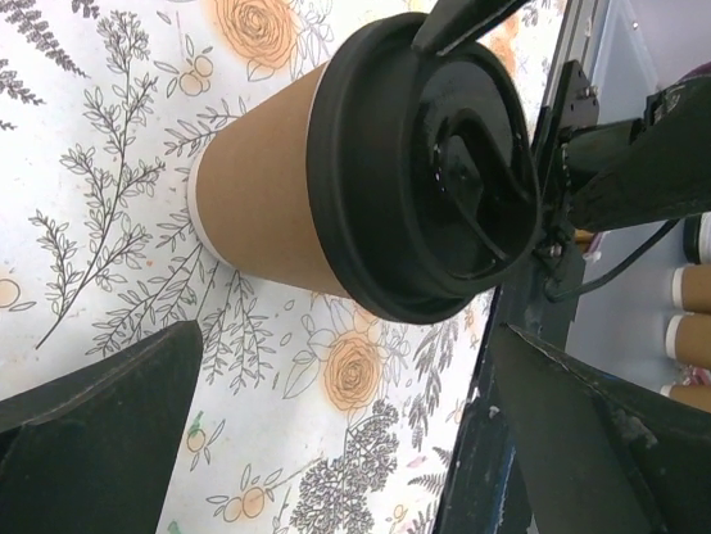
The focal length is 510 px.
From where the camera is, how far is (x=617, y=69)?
0.56 m

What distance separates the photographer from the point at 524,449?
0.12m

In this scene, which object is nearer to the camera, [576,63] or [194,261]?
[194,261]

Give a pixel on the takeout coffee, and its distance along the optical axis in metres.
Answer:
(272, 207), 0.142 metres

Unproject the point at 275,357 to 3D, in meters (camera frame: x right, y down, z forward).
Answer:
(-0.036, 0.040, 0.224)

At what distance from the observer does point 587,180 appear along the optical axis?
1.365 feet

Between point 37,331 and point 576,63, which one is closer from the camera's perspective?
point 37,331

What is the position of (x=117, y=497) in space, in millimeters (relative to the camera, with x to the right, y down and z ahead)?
(-47, 45, 97)

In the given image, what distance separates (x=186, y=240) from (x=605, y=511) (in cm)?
16.4

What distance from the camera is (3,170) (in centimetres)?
15.4

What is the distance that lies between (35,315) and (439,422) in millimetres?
231

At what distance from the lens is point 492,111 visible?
0.15 m

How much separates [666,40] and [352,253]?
2.260ft

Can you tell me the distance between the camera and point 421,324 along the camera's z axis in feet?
0.47

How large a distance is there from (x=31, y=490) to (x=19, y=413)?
0.01 metres

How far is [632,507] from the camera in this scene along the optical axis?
77 millimetres

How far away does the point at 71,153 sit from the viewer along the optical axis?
0.549ft
